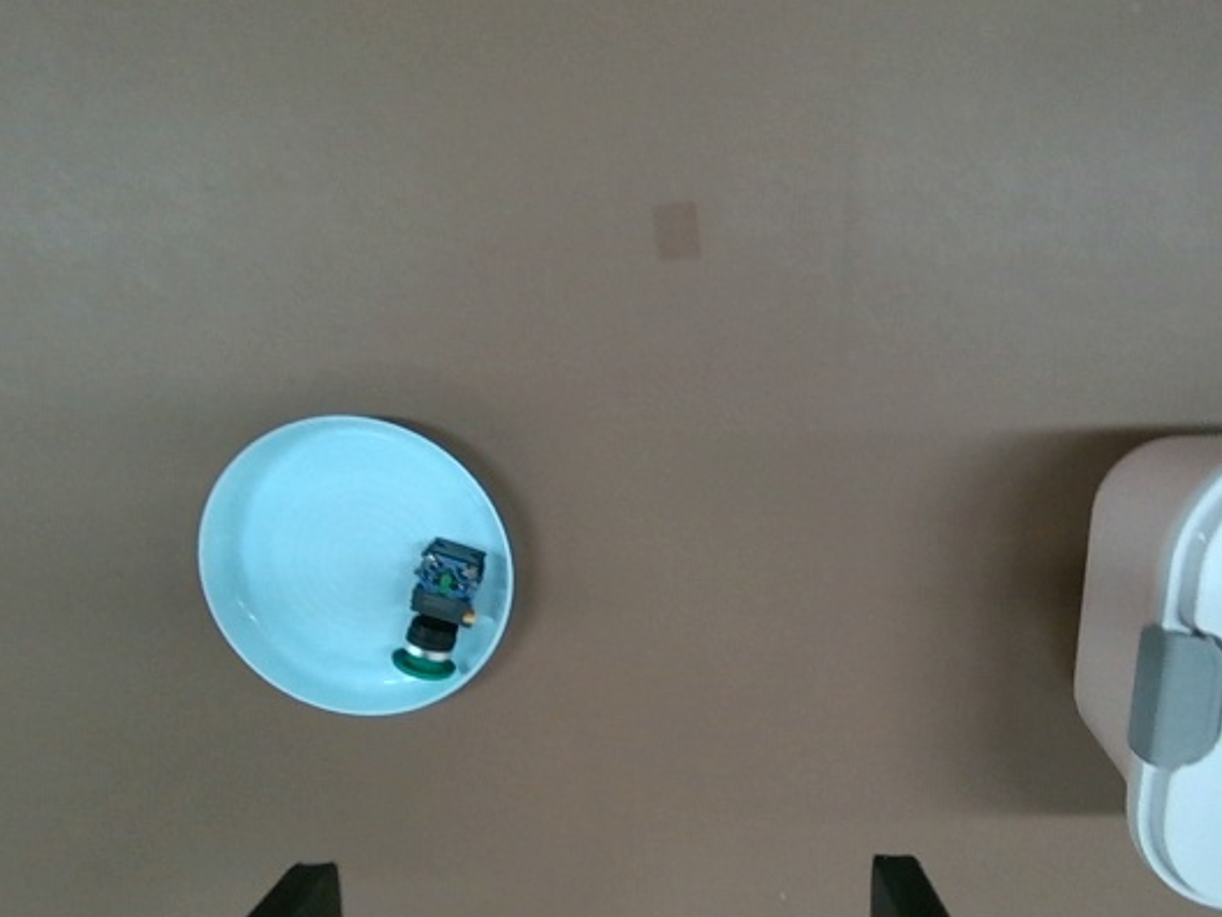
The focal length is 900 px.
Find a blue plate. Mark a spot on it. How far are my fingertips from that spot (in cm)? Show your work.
Where the fingertips would meet: pixel (612, 875), depth ~ 16.4 cm
Blue plate: pixel (290, 561), depth ~ 54.4 cm
Forward = object depth - fingertip depth = 54.4 - 16.4 = 38.0 cm
Right of the fingertips ~ -22.0 cm
Down from the fingertips ~ -4.7 cm
Distance = sqrt(forward**2 + right**2 + down**2) = sqrt(38.0**2 + (-22.0)**2 + (-4.7)**2) = 44.2 cm
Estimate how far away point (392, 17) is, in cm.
46.7
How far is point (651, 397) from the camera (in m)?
0.519
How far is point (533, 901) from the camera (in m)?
0.608
